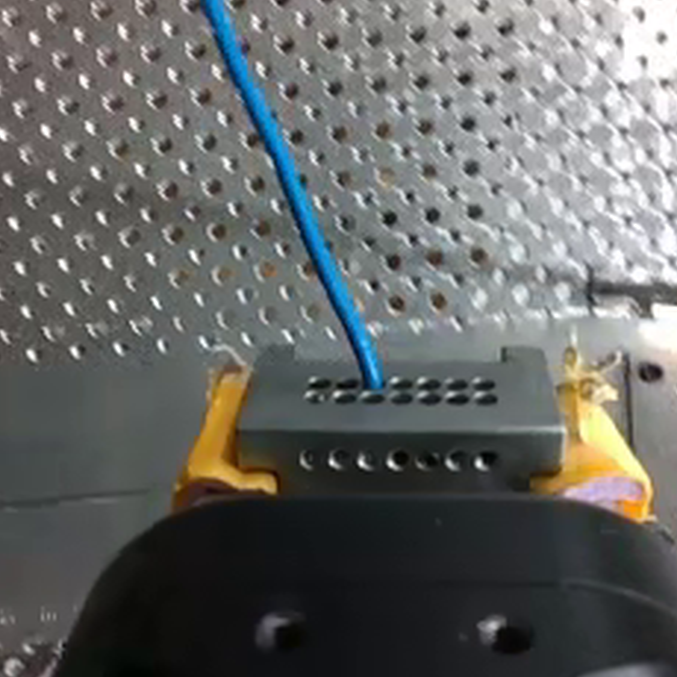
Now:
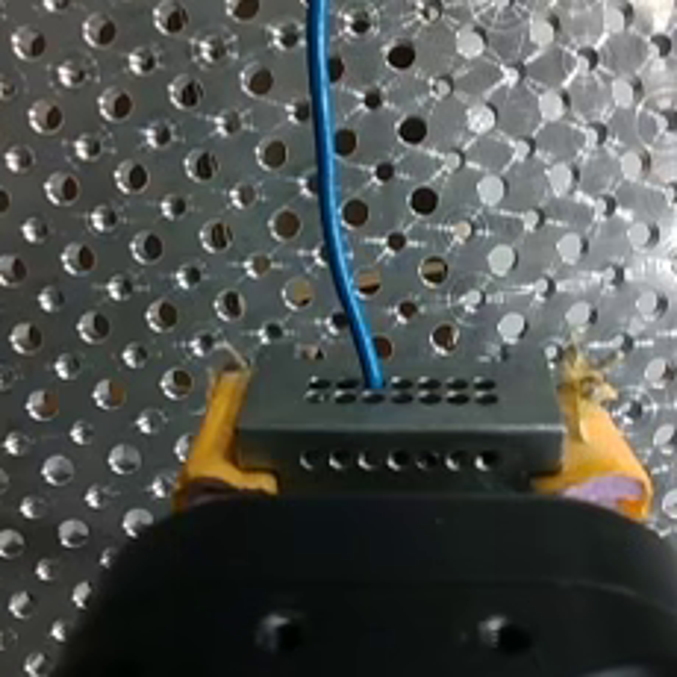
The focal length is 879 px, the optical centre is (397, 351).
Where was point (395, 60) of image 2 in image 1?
out of view
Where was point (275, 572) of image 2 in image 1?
on the gripper
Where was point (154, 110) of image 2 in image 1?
out of view
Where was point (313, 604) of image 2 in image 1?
on the gripper
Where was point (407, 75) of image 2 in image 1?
out of view
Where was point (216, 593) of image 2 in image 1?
on the gripper
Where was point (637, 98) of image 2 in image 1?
out of view
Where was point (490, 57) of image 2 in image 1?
out of view
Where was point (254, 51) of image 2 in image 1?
out of view
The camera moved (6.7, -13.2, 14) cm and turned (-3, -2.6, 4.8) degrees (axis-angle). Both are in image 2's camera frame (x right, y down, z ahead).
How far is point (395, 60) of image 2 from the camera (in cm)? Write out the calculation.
Match in image 1: out of view, so can't triangulate
Estimated depth ≈ 24.9 cm
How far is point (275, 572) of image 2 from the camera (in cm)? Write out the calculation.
Match in image 1: it moves with the camera, so can't triangulate
Estimated depth ≈ 7.7 cm
